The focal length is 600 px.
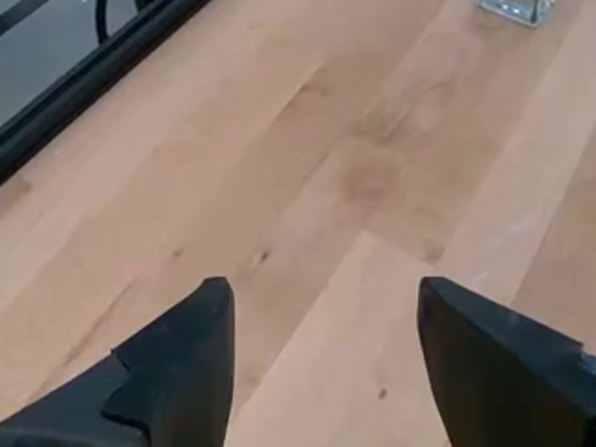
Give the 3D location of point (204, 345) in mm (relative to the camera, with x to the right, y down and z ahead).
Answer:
(-12, 16, 78)

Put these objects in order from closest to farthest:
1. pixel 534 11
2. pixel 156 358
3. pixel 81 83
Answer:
pixel 156 358 < pixel 81 83 < pixel 534 11

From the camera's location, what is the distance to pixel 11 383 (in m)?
0.317

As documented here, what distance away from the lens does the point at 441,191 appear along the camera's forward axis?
394mm

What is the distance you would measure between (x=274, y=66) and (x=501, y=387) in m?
0.400

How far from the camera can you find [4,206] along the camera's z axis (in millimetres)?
376

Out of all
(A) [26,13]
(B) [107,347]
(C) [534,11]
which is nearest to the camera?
(B) [107,347]

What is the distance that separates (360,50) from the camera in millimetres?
462

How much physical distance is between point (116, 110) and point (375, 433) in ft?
0.913

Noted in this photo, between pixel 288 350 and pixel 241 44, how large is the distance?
249mm

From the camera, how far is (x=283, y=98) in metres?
0.432

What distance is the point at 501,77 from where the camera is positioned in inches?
17.73

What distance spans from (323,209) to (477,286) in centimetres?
10.5

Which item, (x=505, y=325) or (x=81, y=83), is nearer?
(x=505, y=325)

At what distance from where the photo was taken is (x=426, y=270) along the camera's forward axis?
1.190 feet

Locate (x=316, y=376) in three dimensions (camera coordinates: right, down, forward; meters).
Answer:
(0.010, 0.083, 0.326)

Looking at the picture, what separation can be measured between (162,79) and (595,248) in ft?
1.042

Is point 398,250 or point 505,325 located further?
point 398,250

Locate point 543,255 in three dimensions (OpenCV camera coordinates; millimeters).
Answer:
(150, 19, 370)

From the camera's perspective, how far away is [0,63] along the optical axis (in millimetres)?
1670

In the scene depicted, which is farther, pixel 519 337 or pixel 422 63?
pixel 422 63

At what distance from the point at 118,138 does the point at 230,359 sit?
0.342 metres

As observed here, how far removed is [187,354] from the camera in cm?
7.3
